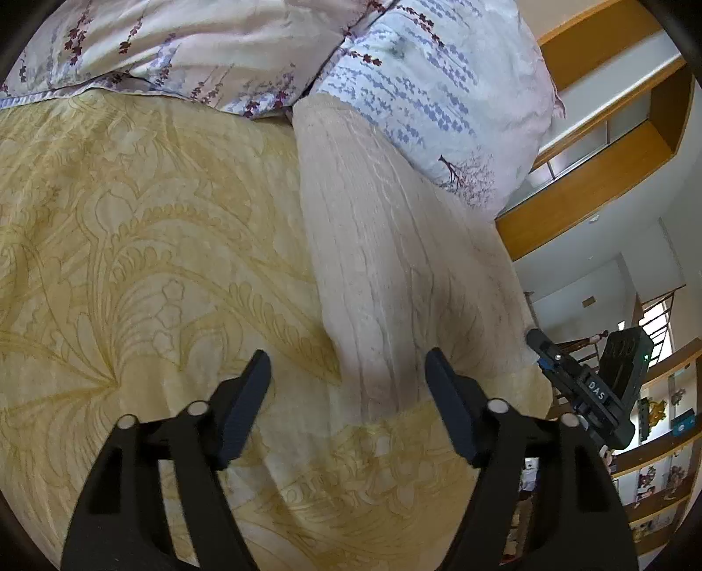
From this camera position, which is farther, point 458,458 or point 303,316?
point 458,458

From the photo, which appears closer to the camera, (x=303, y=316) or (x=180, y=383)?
(x=180, y=383)

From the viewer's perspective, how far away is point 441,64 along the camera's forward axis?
7.90 inches

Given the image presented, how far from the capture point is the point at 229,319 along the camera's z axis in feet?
0.428

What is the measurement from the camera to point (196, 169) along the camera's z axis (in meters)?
0.150

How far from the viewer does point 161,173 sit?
13.1 cm

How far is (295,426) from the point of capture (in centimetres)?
12.5

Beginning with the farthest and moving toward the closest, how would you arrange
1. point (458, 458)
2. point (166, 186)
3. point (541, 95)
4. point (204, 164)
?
1. point (541, 95)
2. point (458, 458)
3. point (204, 164)
4. point (166, 186)

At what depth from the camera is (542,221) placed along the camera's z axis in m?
1.317

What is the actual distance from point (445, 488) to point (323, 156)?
0.269 metres

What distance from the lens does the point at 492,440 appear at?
63mm

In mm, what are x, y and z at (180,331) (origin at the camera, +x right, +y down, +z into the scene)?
(-81, 21, 110)

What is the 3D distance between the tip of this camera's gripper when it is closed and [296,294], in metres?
0.056

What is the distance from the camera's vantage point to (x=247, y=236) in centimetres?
15.8

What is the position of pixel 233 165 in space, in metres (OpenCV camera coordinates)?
(-0.085, -0.090, 0.171)

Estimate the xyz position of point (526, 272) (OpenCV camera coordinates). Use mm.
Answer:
(2337, -207, 3025)

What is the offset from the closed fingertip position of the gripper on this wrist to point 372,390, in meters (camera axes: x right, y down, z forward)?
(0.012, 0.017, -0.001)

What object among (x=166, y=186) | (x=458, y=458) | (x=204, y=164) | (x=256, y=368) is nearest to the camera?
(x=256, y=368)

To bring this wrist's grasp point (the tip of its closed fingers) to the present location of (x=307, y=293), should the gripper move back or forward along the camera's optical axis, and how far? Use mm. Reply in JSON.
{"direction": "forward", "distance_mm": 38}

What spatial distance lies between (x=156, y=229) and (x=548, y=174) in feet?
5.953

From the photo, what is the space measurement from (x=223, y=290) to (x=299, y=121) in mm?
156

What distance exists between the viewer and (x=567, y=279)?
334.4 centimetres

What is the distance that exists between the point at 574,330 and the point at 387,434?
5.128 metres

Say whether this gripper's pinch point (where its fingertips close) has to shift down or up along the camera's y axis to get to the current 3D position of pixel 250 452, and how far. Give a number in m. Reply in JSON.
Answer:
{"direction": "down", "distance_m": 0.043}

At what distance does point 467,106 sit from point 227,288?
0.303 meters
